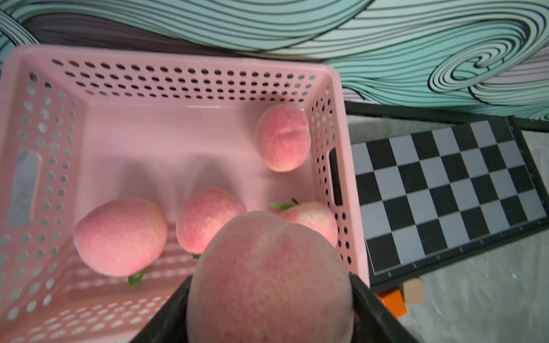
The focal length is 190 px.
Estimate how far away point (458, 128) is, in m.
0.304
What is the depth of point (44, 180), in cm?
19.9
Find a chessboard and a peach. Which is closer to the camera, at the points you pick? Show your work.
Chessboard: pixel (452, 193), depth ≈ 28.2 cm
Peach: pixel (269, 291), depth ≈ 6.3 cm
Comparison: 6.3 < 28.2
Closer to the camera: peach
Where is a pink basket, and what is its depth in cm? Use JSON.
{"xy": [119, 123], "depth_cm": 26.0}
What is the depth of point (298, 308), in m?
0.062
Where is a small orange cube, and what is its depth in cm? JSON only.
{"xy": [389, 297], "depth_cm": 25.0}
